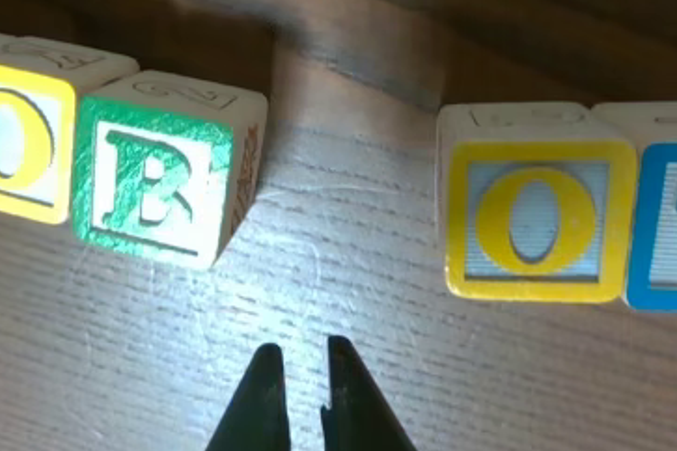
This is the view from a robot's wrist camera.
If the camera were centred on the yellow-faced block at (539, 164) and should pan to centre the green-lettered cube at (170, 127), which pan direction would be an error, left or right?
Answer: right
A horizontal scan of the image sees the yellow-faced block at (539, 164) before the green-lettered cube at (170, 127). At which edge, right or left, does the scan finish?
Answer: left
